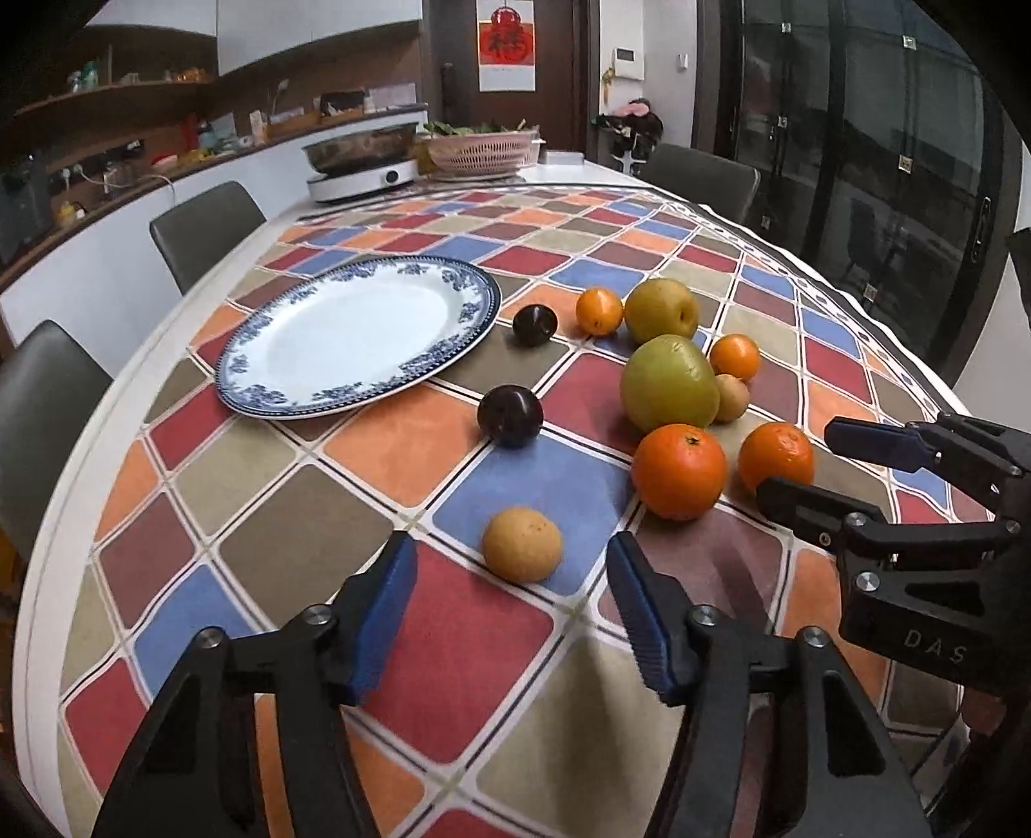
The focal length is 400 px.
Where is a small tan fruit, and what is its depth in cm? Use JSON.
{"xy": [522, 545], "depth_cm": 13.0}
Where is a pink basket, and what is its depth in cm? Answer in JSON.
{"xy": [481, 151], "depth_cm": 62.2}
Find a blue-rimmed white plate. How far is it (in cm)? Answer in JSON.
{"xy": [360, 336], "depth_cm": 25.8}
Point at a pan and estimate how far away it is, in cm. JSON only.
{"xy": [365, 148], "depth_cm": 58.2}
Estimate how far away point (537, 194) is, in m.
0.574
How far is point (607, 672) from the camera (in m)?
0.115
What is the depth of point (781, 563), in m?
0.137
